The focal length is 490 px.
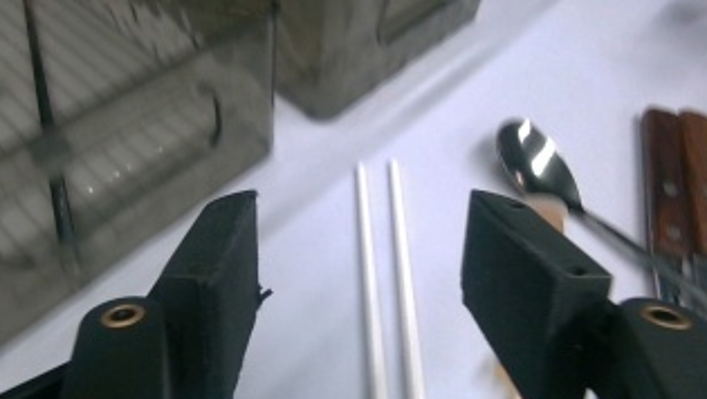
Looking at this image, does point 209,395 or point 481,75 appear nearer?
point 209,395

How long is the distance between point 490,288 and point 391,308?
10.1cm

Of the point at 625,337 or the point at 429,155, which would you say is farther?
the point at 429,155

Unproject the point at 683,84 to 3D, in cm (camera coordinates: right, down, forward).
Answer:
(19.9, -7.0, 30.8)

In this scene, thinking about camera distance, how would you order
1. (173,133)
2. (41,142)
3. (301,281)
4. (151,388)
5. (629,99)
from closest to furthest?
(151,388) → (41,142) → (301,281) → (173,133) → (629,99)

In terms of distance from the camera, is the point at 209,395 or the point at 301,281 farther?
the point at 301,281

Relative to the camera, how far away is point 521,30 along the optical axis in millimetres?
321

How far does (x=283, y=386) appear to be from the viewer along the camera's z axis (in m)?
0.167

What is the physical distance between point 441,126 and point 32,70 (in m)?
0.214

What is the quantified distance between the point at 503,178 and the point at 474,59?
9.2 centimetres

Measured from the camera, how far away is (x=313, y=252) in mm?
201

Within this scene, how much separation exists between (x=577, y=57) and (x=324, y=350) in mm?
247

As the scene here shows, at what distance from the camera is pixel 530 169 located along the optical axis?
228mm

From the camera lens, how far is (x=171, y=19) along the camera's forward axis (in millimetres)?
226

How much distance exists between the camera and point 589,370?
0.252 feet

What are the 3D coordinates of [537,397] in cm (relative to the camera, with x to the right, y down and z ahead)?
(2.9, 3.2, 8.0)

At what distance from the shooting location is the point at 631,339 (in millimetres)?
67

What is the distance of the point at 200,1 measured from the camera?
20.3cm

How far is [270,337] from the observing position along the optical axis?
0.177 meters

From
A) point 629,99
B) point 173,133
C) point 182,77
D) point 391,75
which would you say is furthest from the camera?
point 629,99

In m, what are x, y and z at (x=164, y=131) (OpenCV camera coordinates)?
(-0.090, -0.033, 0.227)

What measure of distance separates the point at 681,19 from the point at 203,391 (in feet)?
1.338

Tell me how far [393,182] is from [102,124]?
131 mm
